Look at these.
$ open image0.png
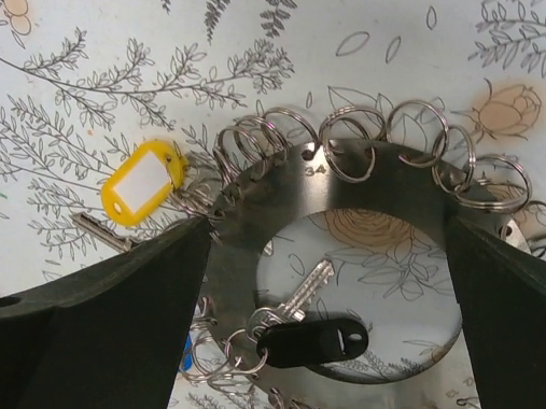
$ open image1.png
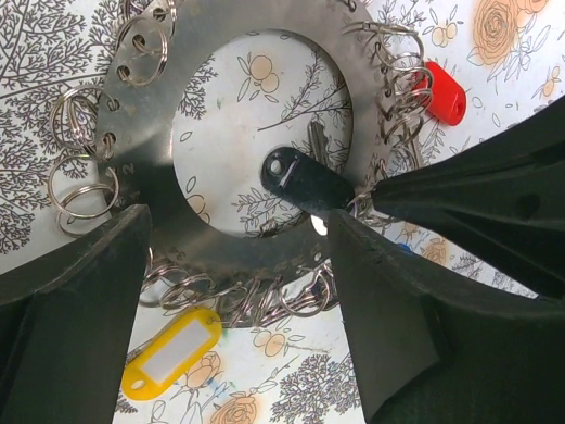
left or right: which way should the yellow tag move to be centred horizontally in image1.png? Right.
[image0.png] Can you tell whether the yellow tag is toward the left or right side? Left.
